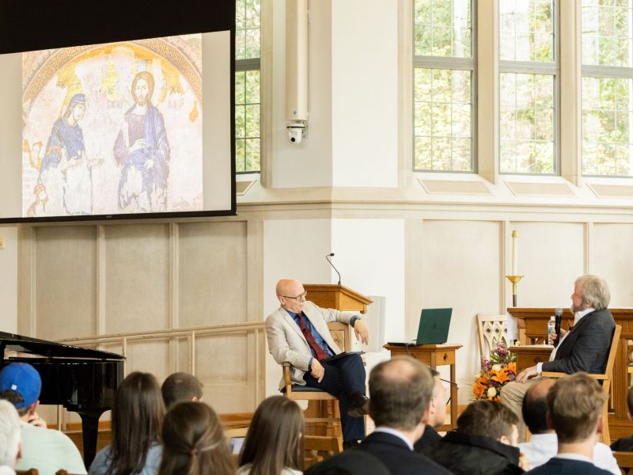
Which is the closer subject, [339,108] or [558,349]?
[558,349]

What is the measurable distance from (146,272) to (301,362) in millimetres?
5903

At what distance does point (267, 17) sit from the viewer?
15.4 m

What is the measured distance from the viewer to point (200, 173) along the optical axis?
15003mm

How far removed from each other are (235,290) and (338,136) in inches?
74.5

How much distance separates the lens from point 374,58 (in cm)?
1483

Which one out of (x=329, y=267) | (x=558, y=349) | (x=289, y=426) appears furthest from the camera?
(x=329, y=267)

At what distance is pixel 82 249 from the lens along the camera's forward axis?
16.2 m

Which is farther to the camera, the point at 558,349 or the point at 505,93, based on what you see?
the point at 505,93

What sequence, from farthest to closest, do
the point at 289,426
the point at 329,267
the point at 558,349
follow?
the point at 329,267
the point at 558,349
the point at 289,426

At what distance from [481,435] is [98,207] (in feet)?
35.7

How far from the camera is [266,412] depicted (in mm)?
4772

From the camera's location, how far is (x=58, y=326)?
16.3m

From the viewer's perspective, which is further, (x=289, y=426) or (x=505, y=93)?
(x=505, y=93)

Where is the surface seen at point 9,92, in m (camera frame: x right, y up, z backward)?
(-3.20, 1.51, -16.48)

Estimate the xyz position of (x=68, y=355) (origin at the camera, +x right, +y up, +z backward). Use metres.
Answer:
(-1.63, -0.78, -10.39)

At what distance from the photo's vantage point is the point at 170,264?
15698 mm

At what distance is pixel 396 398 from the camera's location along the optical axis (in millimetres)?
4149

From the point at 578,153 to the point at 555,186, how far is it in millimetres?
439

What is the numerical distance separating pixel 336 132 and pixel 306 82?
0.59 metres

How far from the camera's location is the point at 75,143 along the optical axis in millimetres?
15919

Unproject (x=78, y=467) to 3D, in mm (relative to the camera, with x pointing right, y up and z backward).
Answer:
(-861, -832, -5723)

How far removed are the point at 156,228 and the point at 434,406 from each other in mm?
10724
